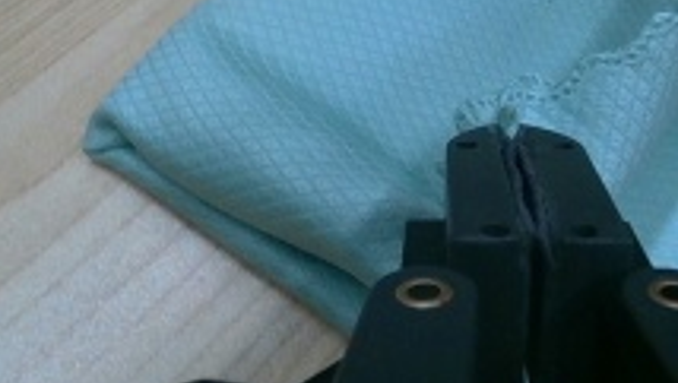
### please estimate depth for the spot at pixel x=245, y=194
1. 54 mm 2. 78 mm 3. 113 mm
3.

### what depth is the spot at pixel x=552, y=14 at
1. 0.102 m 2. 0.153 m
2.

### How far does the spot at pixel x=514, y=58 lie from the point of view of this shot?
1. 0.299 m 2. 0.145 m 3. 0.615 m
2.

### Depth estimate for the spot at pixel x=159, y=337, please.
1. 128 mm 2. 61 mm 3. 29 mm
1.

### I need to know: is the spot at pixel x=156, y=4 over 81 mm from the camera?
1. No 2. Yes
2.

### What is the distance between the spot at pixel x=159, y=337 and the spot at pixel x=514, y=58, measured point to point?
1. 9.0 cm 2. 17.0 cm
1.

